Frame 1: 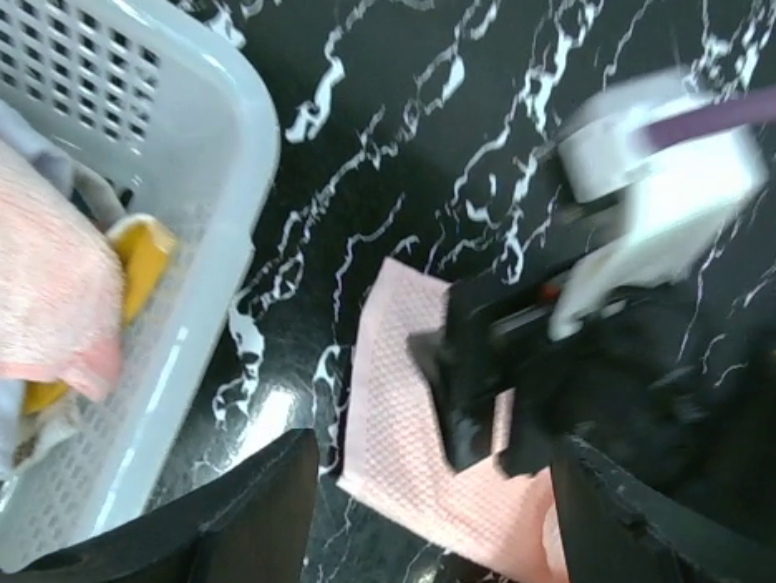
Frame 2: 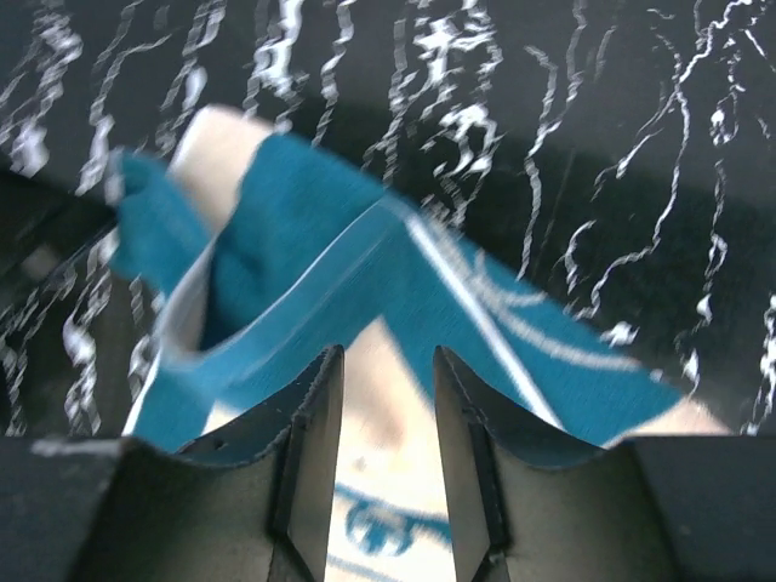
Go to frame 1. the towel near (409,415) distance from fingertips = 21.9 centimeters.
